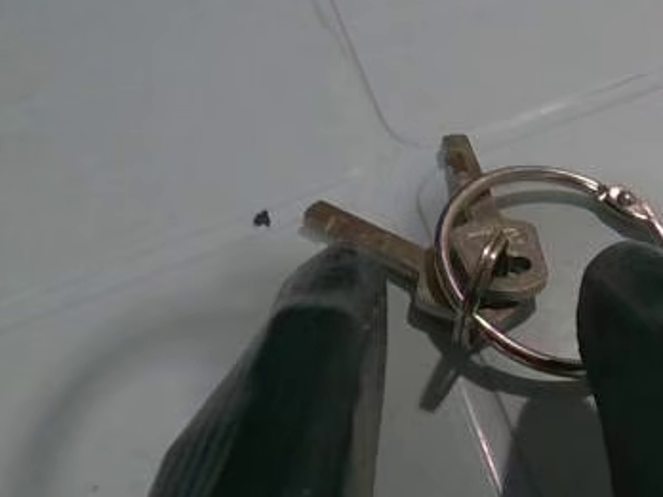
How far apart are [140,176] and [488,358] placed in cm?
7.2

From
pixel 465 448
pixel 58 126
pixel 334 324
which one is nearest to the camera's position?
pixel 334 324

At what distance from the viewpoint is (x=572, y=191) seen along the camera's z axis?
130 millimetres

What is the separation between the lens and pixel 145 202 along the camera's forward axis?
0.464 feet

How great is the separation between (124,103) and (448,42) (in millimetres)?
64

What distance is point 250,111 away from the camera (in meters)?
0.15

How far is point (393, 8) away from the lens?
0.17 m

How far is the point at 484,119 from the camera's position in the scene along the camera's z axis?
14.3 centimetres

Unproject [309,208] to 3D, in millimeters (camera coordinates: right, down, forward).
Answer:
(-4, -7, 134)

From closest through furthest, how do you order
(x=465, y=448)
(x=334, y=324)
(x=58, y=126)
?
1. (x=334, y=324)
2. (x=465, y=448)
3. (x=58, y=126)

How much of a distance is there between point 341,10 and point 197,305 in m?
0.08

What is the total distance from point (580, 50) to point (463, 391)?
8.0 cm

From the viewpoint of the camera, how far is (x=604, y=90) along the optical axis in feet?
0.47

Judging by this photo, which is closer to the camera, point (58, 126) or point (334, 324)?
point (334, 324)

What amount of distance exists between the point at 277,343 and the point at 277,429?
0.01m

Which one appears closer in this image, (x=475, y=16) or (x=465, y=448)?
(x=465, y=448)

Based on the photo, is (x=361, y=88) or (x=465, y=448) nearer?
(x=465, y=448)

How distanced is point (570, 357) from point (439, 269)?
0.02 meters

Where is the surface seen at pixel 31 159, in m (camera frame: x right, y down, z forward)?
(-0.052, -0.016, 0.142)

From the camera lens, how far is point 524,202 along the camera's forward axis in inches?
5.23

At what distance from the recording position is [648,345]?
0.07m

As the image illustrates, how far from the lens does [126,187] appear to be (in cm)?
14.3

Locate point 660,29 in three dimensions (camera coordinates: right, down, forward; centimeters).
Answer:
(6.9, -4.6, 15.5)
